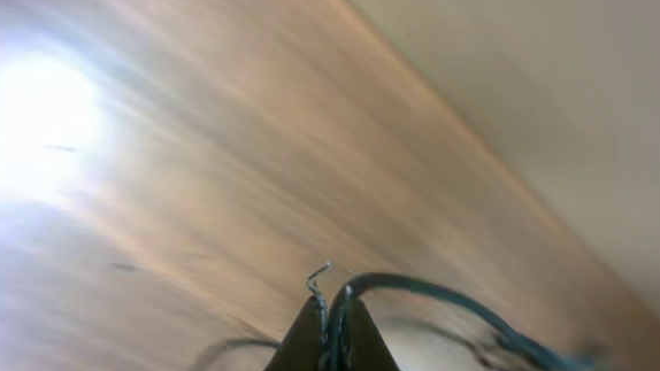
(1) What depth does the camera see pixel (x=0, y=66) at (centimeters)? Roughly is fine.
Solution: 33 cm
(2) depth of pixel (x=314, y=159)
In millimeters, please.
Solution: 432 mm
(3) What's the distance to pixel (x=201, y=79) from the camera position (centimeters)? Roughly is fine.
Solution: 39 cm
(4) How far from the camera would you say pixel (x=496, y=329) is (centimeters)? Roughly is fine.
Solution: 51 cm
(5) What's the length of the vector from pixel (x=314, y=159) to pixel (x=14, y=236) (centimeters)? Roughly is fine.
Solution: 28 cm
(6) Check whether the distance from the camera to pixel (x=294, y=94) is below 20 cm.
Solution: no
